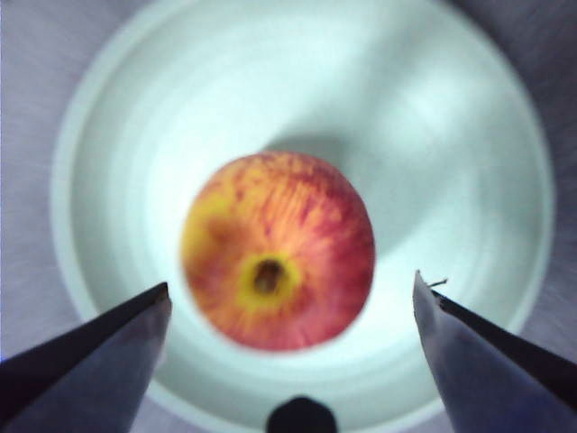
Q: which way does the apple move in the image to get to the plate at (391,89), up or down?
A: up
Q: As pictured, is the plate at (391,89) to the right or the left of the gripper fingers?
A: right
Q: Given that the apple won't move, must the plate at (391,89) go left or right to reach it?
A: left
